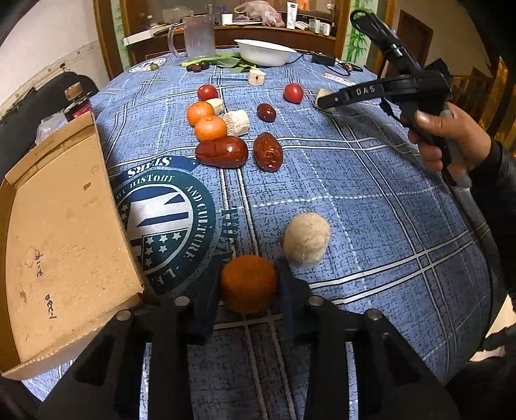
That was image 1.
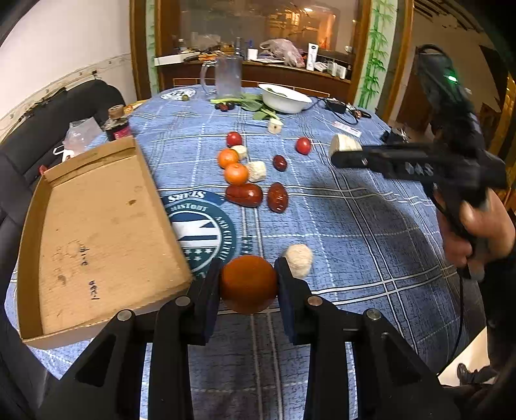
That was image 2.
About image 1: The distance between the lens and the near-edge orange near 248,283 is 9.6 cm.
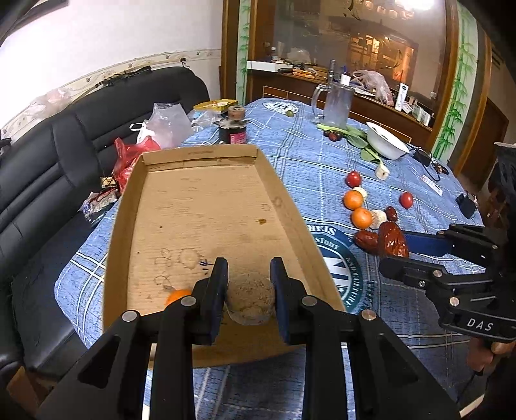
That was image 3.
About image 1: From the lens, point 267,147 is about 16.2 cm away.
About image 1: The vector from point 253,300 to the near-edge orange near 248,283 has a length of 1.0 cm.
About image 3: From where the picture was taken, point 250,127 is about 46.3 cm away.
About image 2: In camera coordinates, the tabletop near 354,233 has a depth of 23.1 cm.
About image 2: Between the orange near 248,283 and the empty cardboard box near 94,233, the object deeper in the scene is the empty cardboard box.
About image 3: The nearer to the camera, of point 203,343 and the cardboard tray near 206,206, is point 203,343.
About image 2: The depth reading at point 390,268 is 19.2 cm.
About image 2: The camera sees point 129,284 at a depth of 16.1 cm.
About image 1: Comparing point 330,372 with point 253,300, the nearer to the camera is point 330,372.
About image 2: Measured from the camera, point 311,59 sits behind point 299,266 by 60.8 cm.
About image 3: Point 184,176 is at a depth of 30.7 cm.
